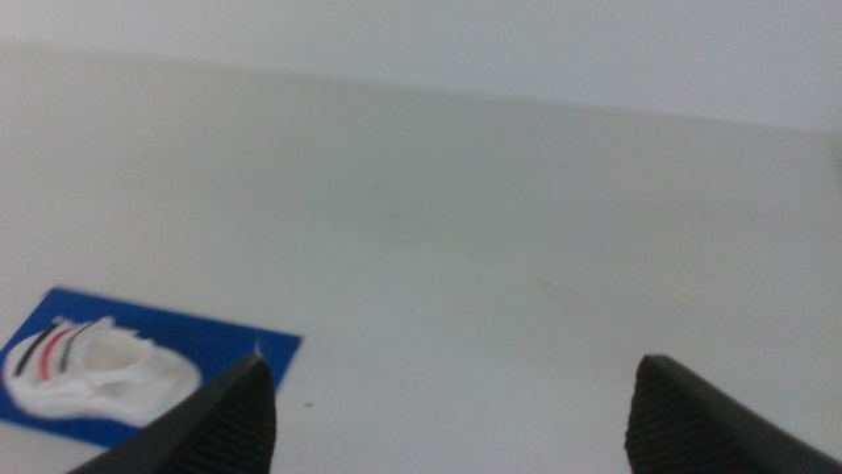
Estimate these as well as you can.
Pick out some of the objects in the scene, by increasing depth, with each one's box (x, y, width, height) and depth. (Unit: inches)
1. white shoe: [3, 316, 198, 111]; 14.8 in
2. blue mat: [0, 288, 301, 160]; 16.4 in

